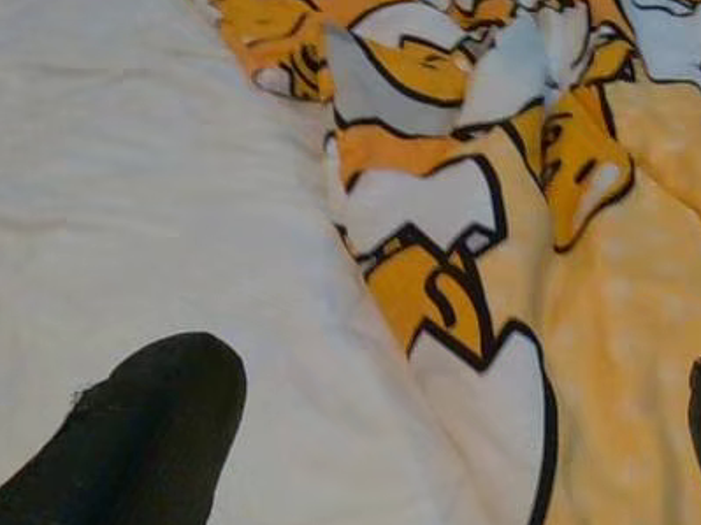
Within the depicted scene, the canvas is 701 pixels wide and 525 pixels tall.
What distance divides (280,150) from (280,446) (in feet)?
0.812

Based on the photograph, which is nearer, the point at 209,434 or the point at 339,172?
the point at 209,434

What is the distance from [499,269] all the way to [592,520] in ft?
0.380

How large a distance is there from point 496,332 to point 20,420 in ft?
0.821

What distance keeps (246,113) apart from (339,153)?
0.430 feet

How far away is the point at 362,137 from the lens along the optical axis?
1.507ft

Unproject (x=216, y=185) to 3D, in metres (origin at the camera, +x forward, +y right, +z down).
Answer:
(0.502, -0.090, -0.051)

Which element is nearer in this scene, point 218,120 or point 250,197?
point 250,197

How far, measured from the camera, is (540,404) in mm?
280

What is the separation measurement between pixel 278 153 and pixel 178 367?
43.7cm

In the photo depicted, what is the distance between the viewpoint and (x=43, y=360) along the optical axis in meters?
0.407

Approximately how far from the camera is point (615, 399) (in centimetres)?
28.6

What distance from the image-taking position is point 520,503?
26.8 centimetres

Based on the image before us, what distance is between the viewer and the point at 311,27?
0.613 metres

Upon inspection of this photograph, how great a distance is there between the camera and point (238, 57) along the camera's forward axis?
629 millimetres

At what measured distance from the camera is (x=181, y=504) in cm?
7.7

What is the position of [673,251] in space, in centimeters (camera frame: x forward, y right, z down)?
(33.4, 15.5, -0.5)

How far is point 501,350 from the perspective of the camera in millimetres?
295

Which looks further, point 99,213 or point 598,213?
point 99,213

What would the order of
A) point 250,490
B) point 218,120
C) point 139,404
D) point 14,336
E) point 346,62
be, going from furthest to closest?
1. point 218,120
2. point 346,62
3. point 14,336
4. point 250,490
5. point 139,404

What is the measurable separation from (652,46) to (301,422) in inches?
13.65

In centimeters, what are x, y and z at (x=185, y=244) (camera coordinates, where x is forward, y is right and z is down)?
(46.0, -10.3, -1.0)

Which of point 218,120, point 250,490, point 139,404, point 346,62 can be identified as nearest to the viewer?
point 139,404
